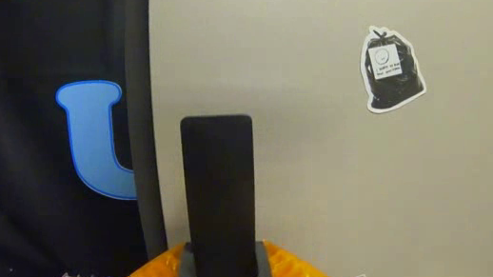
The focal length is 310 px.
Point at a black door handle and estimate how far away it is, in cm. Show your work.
Position in the image: (218, 215)
Edges: (188, 222), (254, 219)
Size in pixels = √((254 − 188)² + (222 − 219)²) = 66 px
True size ≈ 3.0 cm
Distance from the camera = focal length × true size / size in pixels = 310 × 3.0 / 66 = 14.1 cm
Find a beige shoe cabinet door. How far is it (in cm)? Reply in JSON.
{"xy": [354, 45], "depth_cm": 15.4}
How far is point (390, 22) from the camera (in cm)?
15.2
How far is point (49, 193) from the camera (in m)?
0.593
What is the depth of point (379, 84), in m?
0.156
